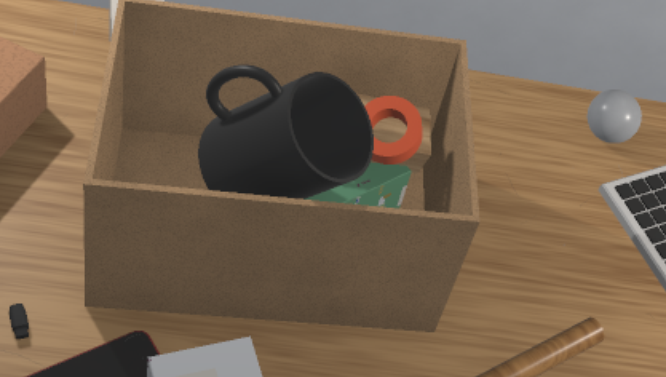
depth check: the ball at (x=614, y=115) beyond the spot at (x=647, y=95)? -> No.
Which lies at the greater depth: the spot at (x=578, y=39) or the spot at (x=103, y=142)? -> The spot at (x=578, y=39).
If I'm looking through this camera, how far away is the spot at (x=285, y=286)? Use cm. -> ~100.8 centimetres.
the camera and the spot at (x=646, y=189) less than 50 centimetres apart? -> No.
depth from camera for the spot at (x=325, y=107)
Use cm. -> ~98.8 centimetres.
the depth at the spot at (x=123, y=291)? Use cm. -> ~101.6 centimetres.
